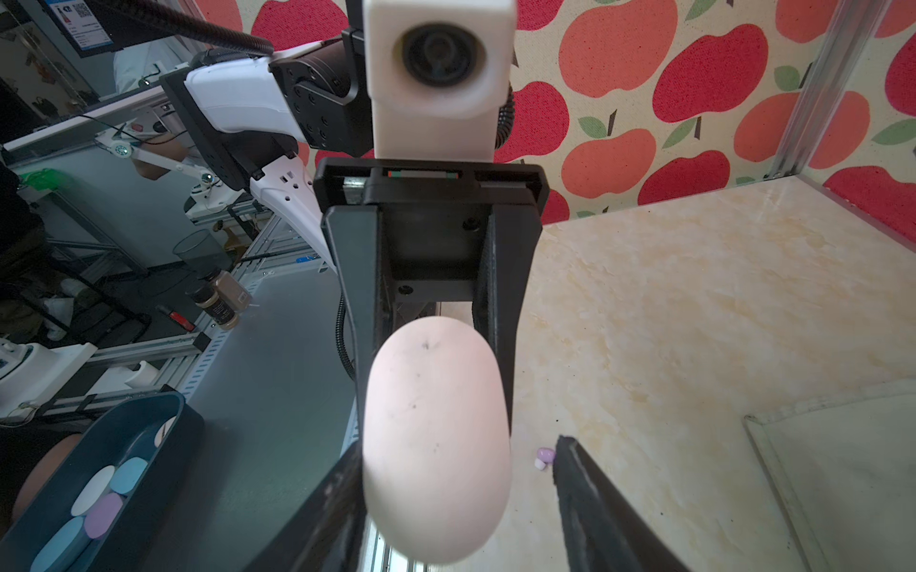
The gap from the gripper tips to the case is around one inch.
